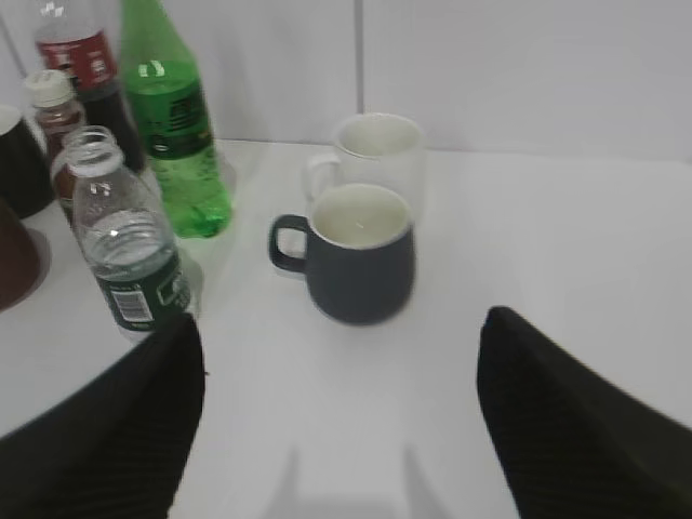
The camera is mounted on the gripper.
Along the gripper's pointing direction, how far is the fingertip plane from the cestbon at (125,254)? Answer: 0.209 metres
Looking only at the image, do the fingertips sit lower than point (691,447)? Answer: No
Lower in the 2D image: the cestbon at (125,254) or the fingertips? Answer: The fingertips
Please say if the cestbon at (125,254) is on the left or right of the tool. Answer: Left
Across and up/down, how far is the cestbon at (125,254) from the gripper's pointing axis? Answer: 0.134 metres to the left / 0.075 metres down
